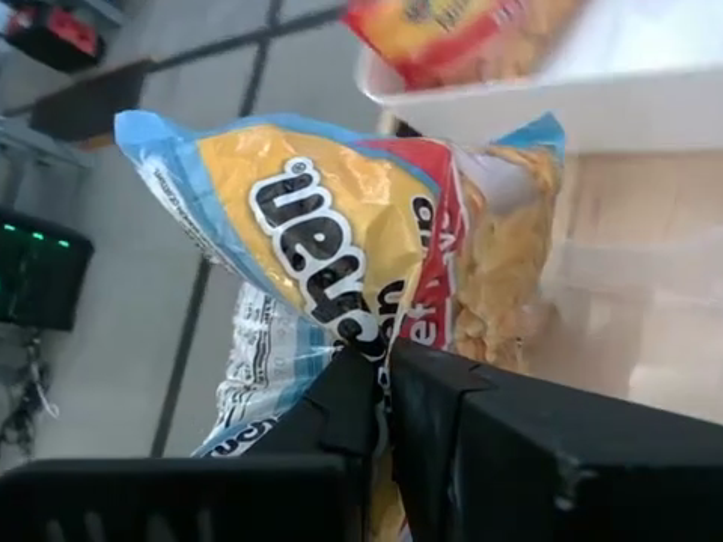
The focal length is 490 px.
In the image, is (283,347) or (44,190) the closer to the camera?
(283,347)

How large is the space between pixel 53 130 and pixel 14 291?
1.273 metres

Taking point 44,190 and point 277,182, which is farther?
point 44,190

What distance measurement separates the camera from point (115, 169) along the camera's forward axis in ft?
7.206

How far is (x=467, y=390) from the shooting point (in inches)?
2.53

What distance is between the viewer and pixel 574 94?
0.223 metres

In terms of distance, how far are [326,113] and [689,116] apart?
1.352 m

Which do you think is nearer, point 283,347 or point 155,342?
point 283,347

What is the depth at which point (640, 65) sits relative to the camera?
263 mm

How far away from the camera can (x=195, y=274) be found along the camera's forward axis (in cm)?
167.3

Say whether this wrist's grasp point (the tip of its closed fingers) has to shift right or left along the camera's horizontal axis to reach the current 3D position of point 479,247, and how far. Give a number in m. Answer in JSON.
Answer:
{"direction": "right", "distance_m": 0.026}

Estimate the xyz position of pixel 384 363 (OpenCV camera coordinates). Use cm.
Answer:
(0.4, 1.8, 9.3)

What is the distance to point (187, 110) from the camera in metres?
1.938

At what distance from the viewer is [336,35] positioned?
1540mm

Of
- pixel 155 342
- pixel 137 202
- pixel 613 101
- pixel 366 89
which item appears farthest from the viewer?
pixel 137 202

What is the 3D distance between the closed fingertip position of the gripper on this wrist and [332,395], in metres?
0.035

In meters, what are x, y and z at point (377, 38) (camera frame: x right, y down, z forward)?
(0.008, -0.118, 0.250)

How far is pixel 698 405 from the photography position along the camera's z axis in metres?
0.219

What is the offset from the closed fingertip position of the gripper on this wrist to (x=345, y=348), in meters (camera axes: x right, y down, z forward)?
(-0.006, -0.005, -0.013)

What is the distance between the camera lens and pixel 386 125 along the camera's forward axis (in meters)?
0.334

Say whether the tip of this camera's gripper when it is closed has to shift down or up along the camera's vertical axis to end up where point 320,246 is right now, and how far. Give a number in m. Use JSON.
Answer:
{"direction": "up", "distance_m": 0.025}

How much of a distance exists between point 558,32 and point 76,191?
104.08 inches

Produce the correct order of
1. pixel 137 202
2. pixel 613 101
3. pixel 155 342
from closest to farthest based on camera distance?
pixel 613 101, pixel 155 342, pixel 137 202

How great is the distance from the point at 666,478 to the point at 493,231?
0.294 feet

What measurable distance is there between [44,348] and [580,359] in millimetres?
2517

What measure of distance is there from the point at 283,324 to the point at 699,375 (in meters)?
0.202

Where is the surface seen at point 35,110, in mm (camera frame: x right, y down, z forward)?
(-2093, -1030, 2976)
